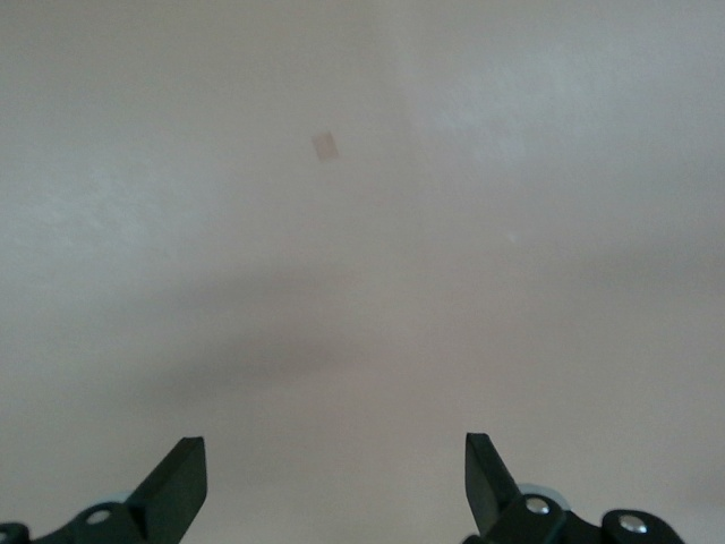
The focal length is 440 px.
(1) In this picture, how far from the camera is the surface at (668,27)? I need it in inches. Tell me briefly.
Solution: Roughly 18.6 inches.
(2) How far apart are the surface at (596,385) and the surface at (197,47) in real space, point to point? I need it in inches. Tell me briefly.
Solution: Around 24.7 inches, point to point.
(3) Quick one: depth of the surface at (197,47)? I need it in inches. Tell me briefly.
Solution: I'd estimate 19.0 inches.
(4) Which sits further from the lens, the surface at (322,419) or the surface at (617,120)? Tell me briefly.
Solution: The surface at (322,419), I'd say.
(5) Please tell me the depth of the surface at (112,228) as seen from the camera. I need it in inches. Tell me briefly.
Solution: Maybe 20.7 inches.
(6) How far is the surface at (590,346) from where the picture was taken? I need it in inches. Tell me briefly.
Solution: Looks like 21.5 inches.
